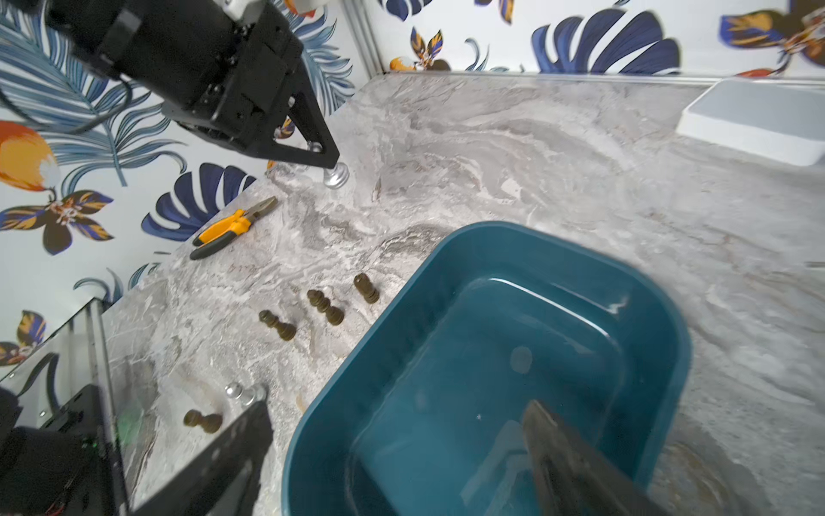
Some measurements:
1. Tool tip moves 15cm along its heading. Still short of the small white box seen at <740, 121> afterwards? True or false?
true
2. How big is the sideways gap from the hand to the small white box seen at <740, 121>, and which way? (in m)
0.324m to the right
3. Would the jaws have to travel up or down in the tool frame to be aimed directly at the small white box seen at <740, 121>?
up
